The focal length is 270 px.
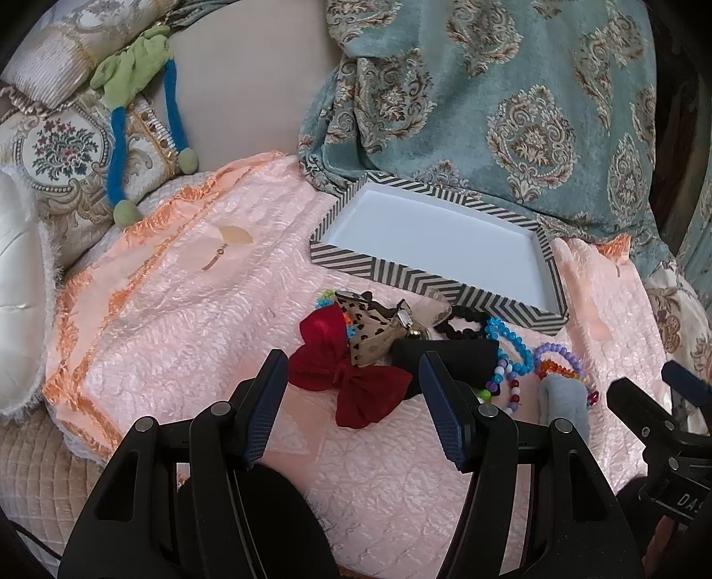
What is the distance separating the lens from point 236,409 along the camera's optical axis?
0.076 meters

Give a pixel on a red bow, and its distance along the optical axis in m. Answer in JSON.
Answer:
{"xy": [351, 379], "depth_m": 0.208}

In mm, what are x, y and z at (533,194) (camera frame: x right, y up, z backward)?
(362, 195, -439)

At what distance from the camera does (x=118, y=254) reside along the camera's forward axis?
33.7 cm

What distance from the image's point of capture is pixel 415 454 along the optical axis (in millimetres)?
184

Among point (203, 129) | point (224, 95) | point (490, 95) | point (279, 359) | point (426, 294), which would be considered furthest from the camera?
point (203, 129)

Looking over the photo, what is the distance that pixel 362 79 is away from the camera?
38.5 centimetres

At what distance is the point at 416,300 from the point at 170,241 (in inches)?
14.39

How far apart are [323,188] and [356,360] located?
0.351 m

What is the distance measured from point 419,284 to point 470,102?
40.2cm

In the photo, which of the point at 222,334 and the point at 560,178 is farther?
the point at 560,178

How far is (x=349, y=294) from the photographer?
0.253 m

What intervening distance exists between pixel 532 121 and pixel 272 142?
587 millimetres

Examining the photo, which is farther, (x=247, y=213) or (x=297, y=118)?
(x=297, y=118)

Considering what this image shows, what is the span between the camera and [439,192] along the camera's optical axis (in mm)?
431

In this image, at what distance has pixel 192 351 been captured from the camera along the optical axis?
22.4cm

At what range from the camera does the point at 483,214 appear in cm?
42.5

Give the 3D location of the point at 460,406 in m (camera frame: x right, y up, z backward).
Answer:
(0.034, -0.037, -0.077)
